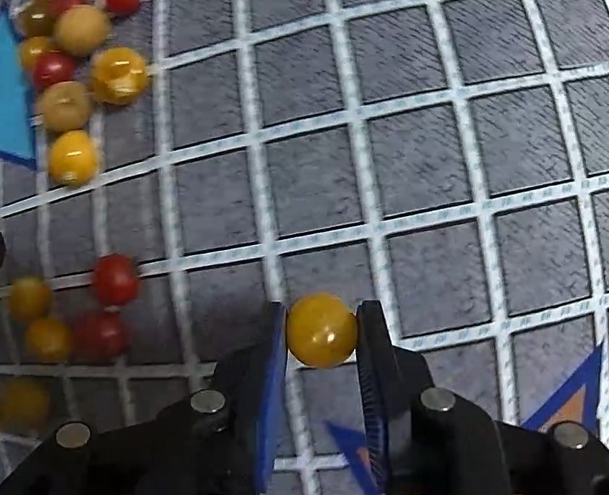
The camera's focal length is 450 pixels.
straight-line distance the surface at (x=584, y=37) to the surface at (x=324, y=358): 14.9 centimetres
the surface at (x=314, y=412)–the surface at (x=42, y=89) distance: 18.5 centimetres
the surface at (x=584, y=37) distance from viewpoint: 13.1 centimetres
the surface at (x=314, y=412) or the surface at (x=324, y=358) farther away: the surface at (x=314, y=412)
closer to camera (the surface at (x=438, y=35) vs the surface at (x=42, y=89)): the surface at (x=438, y=35)
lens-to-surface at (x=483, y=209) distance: 14.3 centimetres
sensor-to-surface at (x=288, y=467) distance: 15.9 centimetres
